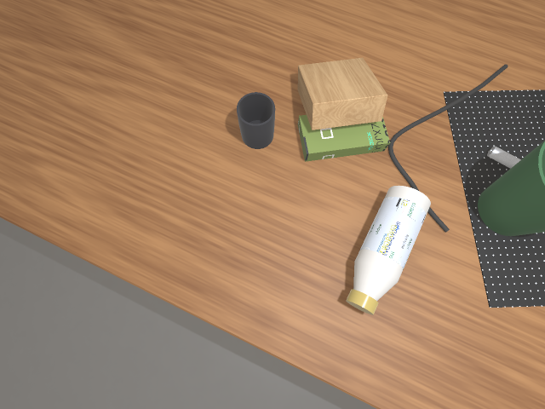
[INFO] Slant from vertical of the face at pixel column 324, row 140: 90°
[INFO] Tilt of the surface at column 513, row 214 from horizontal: 83°
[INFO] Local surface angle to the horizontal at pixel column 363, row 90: 23°
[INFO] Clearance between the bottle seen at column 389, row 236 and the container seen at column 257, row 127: 15.3cm
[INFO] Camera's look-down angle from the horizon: 72°
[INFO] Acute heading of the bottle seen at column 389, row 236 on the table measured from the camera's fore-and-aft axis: 27°
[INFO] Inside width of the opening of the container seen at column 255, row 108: 3.9cm
